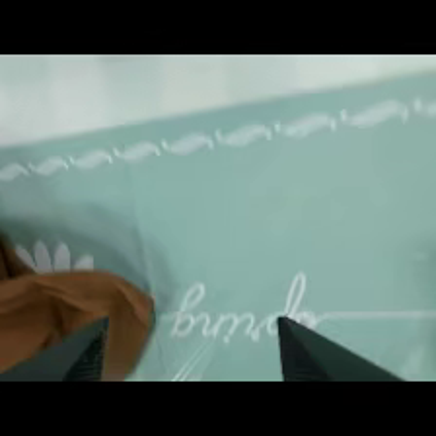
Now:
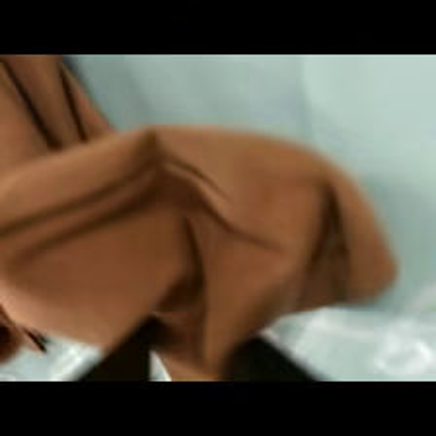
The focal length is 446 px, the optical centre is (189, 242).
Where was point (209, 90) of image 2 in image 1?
[102, 199]
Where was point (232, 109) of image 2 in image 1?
[113, 208]
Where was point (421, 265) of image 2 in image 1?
[196, 275]
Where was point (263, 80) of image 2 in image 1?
[127, 196]
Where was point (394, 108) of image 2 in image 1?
[178, 208]
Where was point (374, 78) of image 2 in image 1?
[170, 197]
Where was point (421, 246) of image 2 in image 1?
[195, 266]
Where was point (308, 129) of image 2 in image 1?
[147, 217]
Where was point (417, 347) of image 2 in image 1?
[201, 317]
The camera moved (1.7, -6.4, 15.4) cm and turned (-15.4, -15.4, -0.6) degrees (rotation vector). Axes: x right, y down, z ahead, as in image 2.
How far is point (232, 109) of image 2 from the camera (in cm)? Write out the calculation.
Same point in image 1: (113, 208)
Lens distortion: small
With the camera's turn undone = (113, 208) rotated by (15.4, 15.4, 0.6) degrees = (235, 82)
Disparity in y = 82 - 109 = -27 px
Pixels from centre = 82 - 242 = -160 px
Depth = (focal length * move down - pixels from centre * move ahead) / disparity = (446 * (-6.4) - (-160) * 15.4) / (-27) = (-2854.4 - (-2464)) / (-27) = -390.4 / (-27) = 14.5 cm
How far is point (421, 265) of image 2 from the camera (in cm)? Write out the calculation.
Same point in image 1: (196, 275)
Lens distortion: small
With the camera's turn undone = (196, 275) rotated by (15.4, 15.4, 0.6) degrees = (322, 153)
Disparity in y = 153 - 265 = -112 px
Pixels from centre = 153 - 242 = -89 px
Depth = (focal length * move down - pixels from centre * move ahead) / disparity = (446 * (-6.4) - (-89) * 15.4) / (-112) = (-2854.4 - (-1370.6)) / (-112) = -1483.8 / (-112) = 13.2 cm
